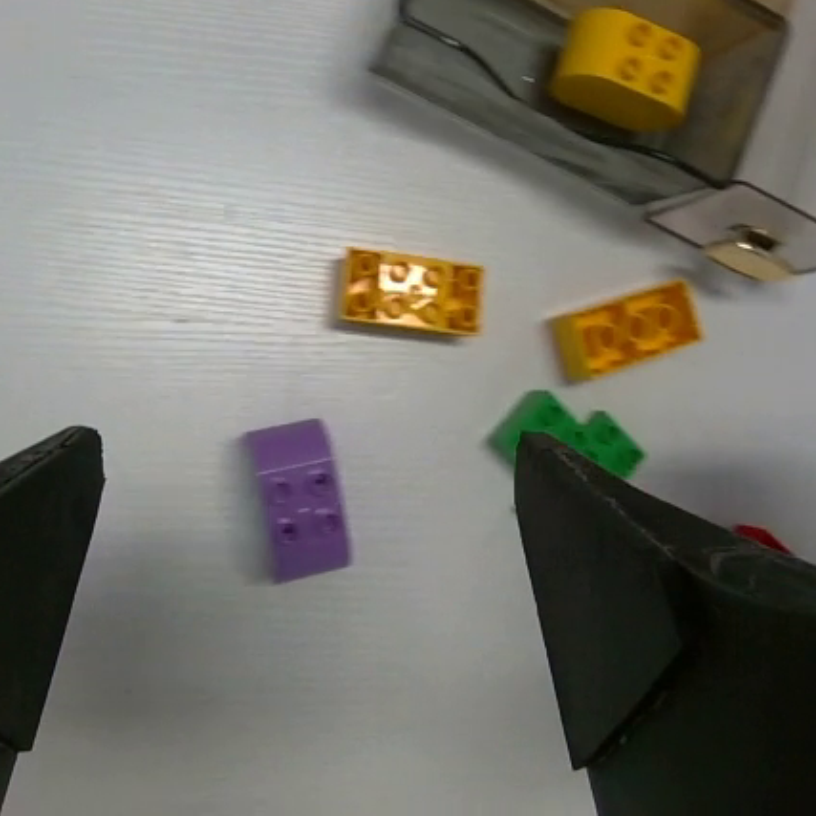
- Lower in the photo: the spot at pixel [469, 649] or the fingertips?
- The spot at pixel [469, 649].
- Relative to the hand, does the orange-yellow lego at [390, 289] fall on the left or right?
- Right.
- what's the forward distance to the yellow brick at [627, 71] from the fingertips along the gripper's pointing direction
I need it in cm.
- 22.5 centimeters.
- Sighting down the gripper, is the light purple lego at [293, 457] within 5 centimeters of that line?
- Nope.
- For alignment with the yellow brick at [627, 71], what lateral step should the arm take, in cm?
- 13.3 centimeters to the right.
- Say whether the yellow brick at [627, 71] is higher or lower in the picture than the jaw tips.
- Higher.
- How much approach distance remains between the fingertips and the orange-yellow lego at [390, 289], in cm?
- 15.0 centimeters.
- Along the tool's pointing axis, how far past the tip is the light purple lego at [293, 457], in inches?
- 2.9 inches.
